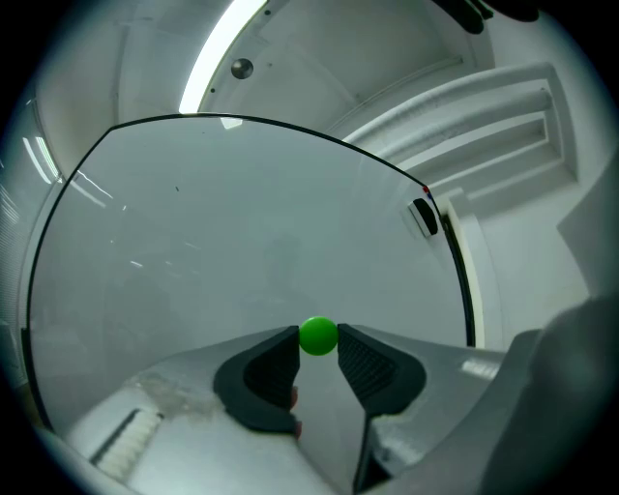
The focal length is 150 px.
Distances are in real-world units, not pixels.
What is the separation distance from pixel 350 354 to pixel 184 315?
178mm

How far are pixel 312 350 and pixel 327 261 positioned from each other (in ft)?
0.442

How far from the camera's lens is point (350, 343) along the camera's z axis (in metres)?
0.084

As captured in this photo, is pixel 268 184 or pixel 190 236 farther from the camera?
pixel 268 184

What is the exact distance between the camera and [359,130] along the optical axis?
0.547 meters

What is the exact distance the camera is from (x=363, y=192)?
1.023 ft

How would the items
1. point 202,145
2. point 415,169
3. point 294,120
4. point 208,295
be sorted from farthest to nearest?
point 294,120 → point 415,169 → point 202,145 → point 208,295

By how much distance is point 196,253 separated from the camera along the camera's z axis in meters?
0.156

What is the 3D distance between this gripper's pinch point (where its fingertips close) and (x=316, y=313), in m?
0.081

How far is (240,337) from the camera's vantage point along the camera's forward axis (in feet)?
0.470

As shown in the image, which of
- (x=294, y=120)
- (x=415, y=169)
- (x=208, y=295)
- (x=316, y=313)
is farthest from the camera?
(x=294, y=120)

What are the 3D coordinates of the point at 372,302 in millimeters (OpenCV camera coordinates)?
(100, 87, 222)

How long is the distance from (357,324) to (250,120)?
1.624ft

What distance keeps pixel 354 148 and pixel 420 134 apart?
0.519m

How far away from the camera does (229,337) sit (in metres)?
0.138

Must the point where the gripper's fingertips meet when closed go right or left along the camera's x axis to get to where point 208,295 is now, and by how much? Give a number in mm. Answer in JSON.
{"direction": "left", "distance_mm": 129}

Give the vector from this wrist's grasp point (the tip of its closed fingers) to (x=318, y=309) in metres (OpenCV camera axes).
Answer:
(0.001, 0.028, 0.077)

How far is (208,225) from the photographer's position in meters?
0.172

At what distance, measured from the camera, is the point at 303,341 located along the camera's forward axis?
9.9 centimetres

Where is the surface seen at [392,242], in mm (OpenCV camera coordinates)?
(173, -15, 290)

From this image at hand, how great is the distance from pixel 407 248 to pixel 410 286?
0.090 meters

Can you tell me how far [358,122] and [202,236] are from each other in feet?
5.950

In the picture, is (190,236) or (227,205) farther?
(227,205)

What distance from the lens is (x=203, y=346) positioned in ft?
0.405

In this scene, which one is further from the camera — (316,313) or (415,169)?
(415,169)

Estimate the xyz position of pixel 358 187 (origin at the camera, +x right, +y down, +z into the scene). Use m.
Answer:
(0.107, -0.144, 0.313)

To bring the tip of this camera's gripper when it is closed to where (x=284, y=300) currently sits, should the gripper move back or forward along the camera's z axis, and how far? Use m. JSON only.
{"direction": "forward", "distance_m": 0.067}
